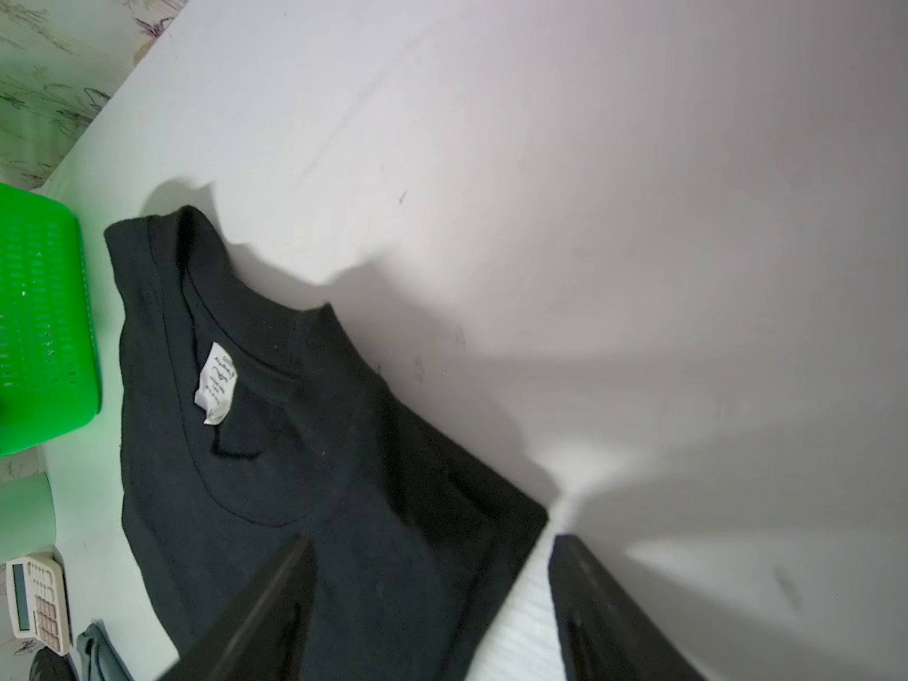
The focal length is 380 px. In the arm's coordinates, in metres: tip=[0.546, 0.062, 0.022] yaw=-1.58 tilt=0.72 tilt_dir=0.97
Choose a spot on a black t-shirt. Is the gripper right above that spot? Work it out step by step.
Black t-shirt: pixel (321, 462)
Where the gripper would land: (458, 528)
Offset right in the picture ≈ -0.053 m
Offset up in the picture ≈ 0.007 m
Picture right, in the arm's axes = (cos(yaw), sin(yaw)) = (cos(-1.58), sin(-1.58)) = (-0.009, -1.000)
Picture up, in the arm's axes = (-sin(yaw), cos(yaw)) = (1.000, -0.009)
Move = offset right · picture right + offset up · picture up = -0.053 · (-0.009, -1.000) + 0.007 · (1.000, -0.009) = (0.007, 0.053) m
Goal = tip + move = (0.546, 0.062) + (0.007, 0.053) = (0.553, 0.115) m
Distance to move = √(0.007² + 0.053²) = 0.053 m
Lined up (within 0.02 m)? 0.053 ≥ 0.02, so no
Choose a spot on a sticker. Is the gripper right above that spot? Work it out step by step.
Sticker: pixel (219, 372)
Where the gripper would land: (458, 528)
Offset right in the picture ≈ -0.131 m
Offset up in the picture ≈ 0.028 m
Picture right, in the arm's axes = (cos(yaw), sin(yaw)) = (cos(-1.58), sin(-1.58)) = (-0.009, -1.000)
Picture up, in the arm's axes = (-sin(yaw), cos(yaw)) = (1.000, -0.009)
Move = offset right · picture right + offset up · picture up = -0.131 · (-0.009, -1.000) + 0.028 · (1.000, -0.009) = (0.029, 0.131) m
Goal = tip + move = (0.546, 0.062) + (0.029, 0.131) = (0.575, 0.193) m
Distance to move = √(0.029² + 0.131²) = 0.134 m
Lined up (within 0.02 m)? 0.134 ≥ 0.02, so no
